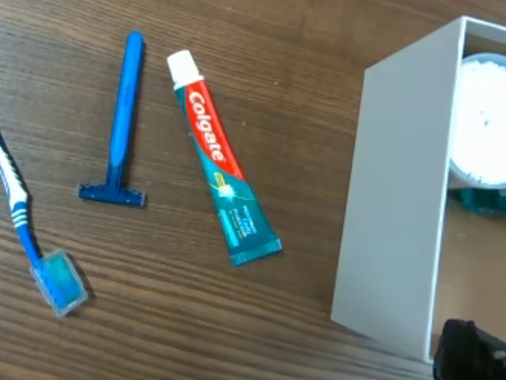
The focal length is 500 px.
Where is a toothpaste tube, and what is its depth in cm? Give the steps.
Pixel: (251, 240)
Opposite edges: (184, 51), (258, 257)
Apparent span = √((258 − 184)² + (257 − 51)²) = 219 px
Physical span ≈ 14.3 cm
Depth = focal length × physical span ÷ apparent span = 500 × 14.3 ÷ 219 = 32.6 cm
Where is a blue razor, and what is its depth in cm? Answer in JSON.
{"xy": [111, 191], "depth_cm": 31.6}
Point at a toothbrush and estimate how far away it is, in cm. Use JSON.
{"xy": [56, 276], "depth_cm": 30.2}
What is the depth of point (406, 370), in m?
0.351
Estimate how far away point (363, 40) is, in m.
0.371
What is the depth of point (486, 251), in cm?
37.2
